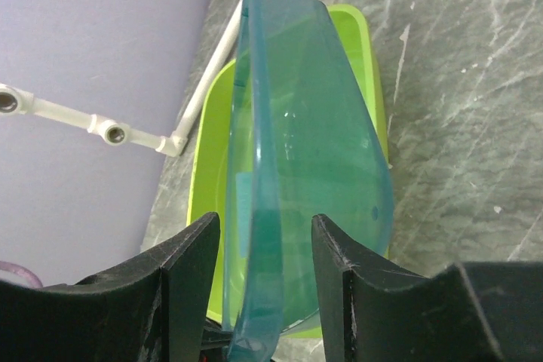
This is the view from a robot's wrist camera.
<question>If you want to line up with the lime green container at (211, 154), is it a left or a right move?</question>
<answer>Left</answer>
